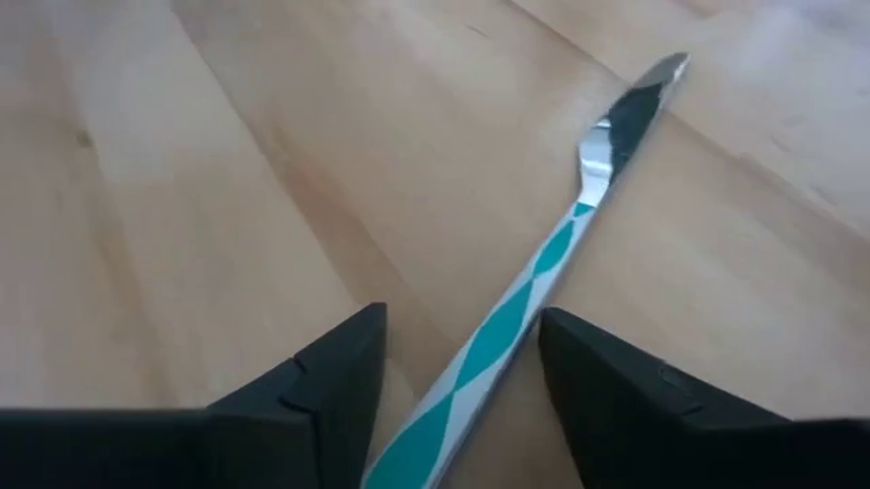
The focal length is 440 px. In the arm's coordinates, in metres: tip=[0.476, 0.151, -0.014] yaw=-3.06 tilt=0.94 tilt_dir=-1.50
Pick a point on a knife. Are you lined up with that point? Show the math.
Knife: pixel (545, 272)
Where the gripper would land, going straight down: (474, 322)
Offset right in the picture: about 0.018 m
Offset up in the picture: about 0.013 m
Picture right, in the arm's axes = (cos(yaw), sin(yaw)) = (cos(-3.06), sin(-3.06)) = (-0.997, -0.082)
Picture up, in the arm's axes = (-sin(yaw), cos(yaw)) = (0.082, -0.997)
Move = offset right * picture right + offset up * picture up = 0.018 * (-0.997, -0.082) + 0.013 * (0.082, -0.997) = (-0.017, -0.014) m
New position = tip + move = (0.476, 0.151) + (-0.017, -0.014) = (0.459, 0.137) m
Length of the move = sqrt((-0.017)^2 + (-0.014)^2) = 0.022 m
Lined up (within 0.02 m)? 0.022 >= 0.02, so no
